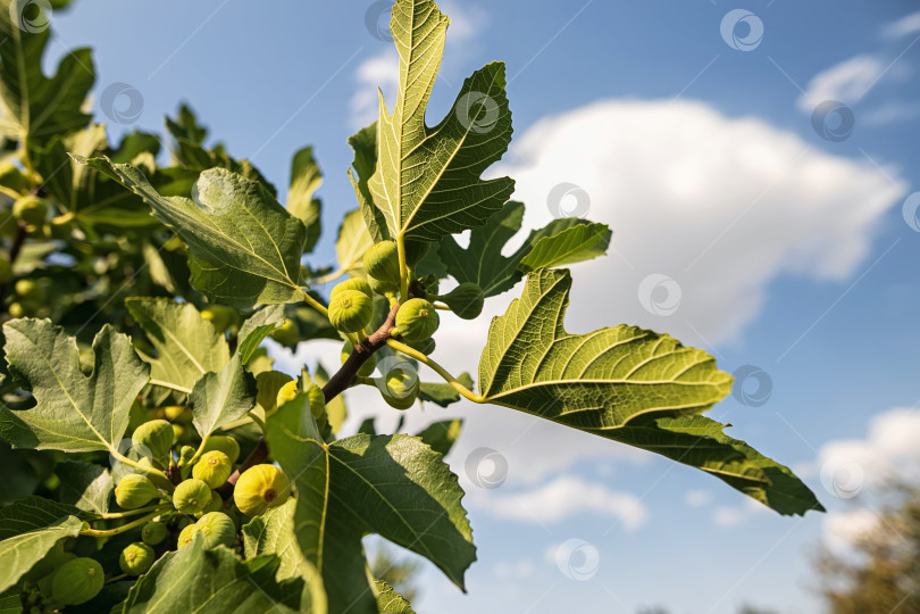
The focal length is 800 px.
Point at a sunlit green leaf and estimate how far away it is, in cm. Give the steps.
Position in the image: (622, 389)
Edges: (493, 321), (820, 508)
Size in the image = √((820 - 493)² + (508 - 321)²) = 377 px
Real size ≈ 17.9 cm
Depth = focal length × real size / size in the image = 800 × 17.9 / 377 = 38.0 cm
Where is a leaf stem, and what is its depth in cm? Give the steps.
Position in the image: (436, 370)
Edges: (390, 339), (485, 401)
Size in the image = √((485 - 390)² + (401 - 339)²) = 113 px
Real size ≈ 5.9 cm
Depth = focal length × real size / size in the image = 800 × 5.9 / 113 = 41.8 cm
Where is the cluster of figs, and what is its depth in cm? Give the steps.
Position in the image: (407, 314)
Edges: (393, 406), (407, 242)
Size in the image = √((407 - 393)² + (406 - 242)²) = 165 px
Real size ≈ 8.8 cm
Depth = focal length × real size / size in the image = 800 × 8.8 / 165 = 42.7 cm
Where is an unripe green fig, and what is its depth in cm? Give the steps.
Position in the image: (260, 489)
Edges: (234, 502), (286, 475)
Size in the image = √((286 - 234)² + (502 - 475)²) = 59 px
Real size ≈ 2.9 cm
Depth = focal length × real size / size in the image = 800 × 2.9 / 59 = 39.3 cm
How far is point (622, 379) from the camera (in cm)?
37.5
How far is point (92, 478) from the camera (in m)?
0.467
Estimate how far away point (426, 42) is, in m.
0.402
